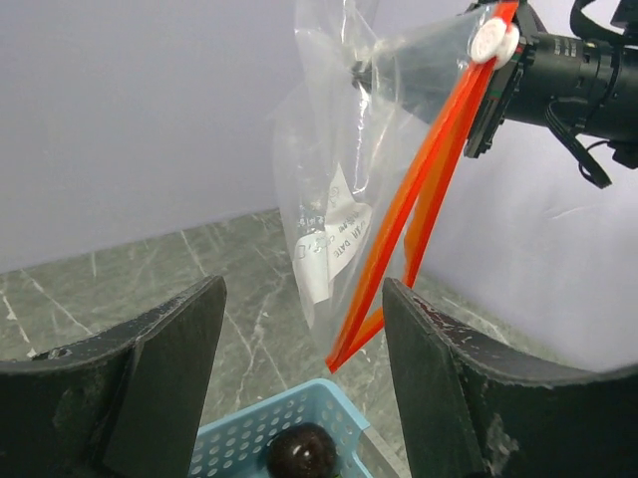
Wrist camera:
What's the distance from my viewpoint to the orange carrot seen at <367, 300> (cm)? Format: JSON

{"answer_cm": null}

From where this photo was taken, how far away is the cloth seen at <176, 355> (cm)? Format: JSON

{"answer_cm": null}

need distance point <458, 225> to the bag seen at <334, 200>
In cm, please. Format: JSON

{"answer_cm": 55.2}

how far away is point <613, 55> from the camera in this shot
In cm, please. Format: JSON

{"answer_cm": 23.7}

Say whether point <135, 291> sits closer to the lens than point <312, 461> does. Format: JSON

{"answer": false}

